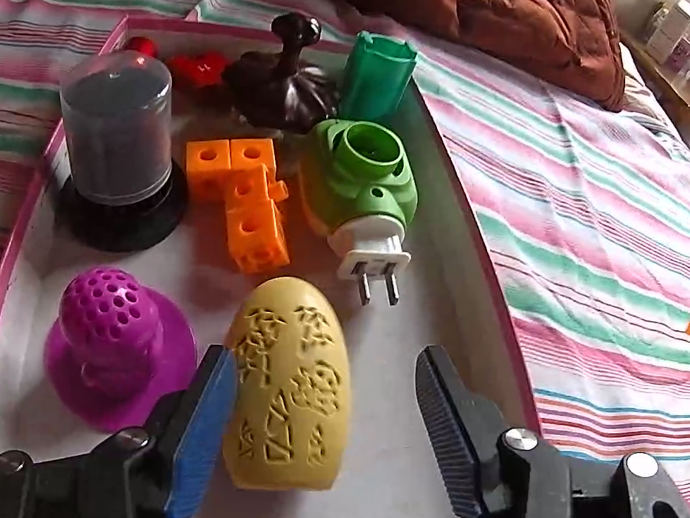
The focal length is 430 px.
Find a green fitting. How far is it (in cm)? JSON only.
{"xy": [356, 170], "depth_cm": 17.6}
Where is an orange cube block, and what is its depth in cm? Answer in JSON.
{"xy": [207, 157], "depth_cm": 18.6}
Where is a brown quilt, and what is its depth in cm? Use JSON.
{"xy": [528, 1], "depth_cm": 40.3}
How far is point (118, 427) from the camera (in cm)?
12.4
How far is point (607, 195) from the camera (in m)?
0.33
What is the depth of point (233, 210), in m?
0.17
